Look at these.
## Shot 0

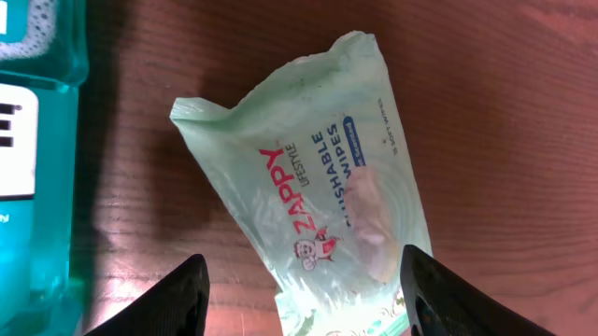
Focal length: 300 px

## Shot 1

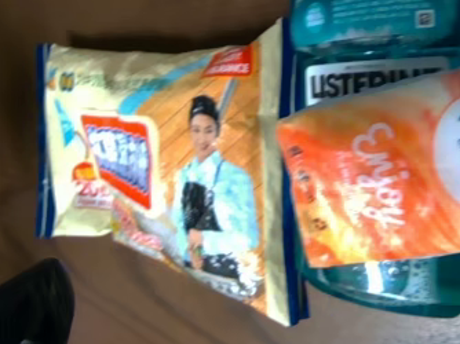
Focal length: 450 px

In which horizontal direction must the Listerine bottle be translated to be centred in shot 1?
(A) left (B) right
A

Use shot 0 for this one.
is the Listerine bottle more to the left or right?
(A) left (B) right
A

